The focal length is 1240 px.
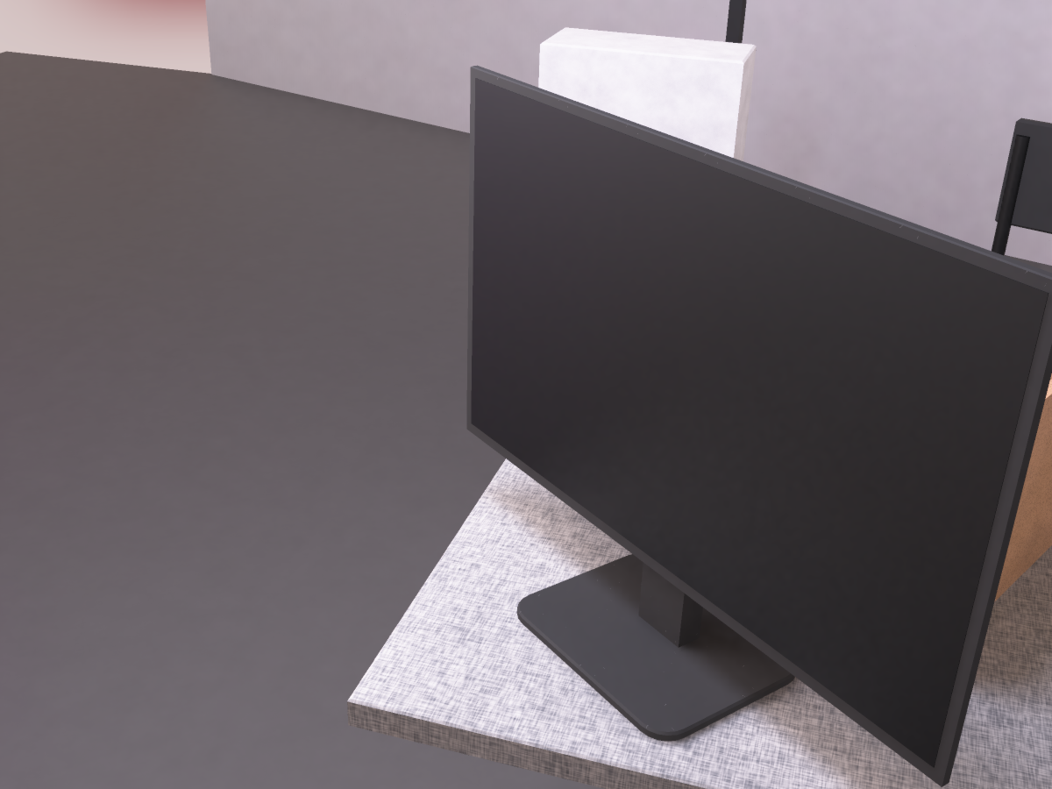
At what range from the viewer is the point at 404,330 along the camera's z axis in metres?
3.55

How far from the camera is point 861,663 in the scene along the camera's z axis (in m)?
0.90

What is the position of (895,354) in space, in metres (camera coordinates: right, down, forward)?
(0.239, -0.026, 0.802)

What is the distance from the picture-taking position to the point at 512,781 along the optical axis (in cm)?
199.9

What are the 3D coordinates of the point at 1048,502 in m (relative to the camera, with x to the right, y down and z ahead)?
(0.511, 0.106, 1.214)

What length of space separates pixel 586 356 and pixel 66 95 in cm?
536.3

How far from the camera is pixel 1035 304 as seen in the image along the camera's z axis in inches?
27.90

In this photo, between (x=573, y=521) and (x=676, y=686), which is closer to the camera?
(x=676, y=686)

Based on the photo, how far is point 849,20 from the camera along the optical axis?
428.7cm

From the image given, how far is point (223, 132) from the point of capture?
209.26 inches

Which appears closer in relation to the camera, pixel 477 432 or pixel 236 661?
pixel 477 432

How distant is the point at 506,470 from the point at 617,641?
0.33m

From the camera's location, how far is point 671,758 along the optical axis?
98.9 centimetres

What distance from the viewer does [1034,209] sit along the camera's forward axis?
2552mm

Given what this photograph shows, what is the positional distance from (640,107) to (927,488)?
1.68 meters

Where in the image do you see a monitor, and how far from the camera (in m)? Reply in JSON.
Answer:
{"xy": [749, 420], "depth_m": 0.933}

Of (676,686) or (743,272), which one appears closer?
(743,272)

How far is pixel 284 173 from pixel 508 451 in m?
3.82
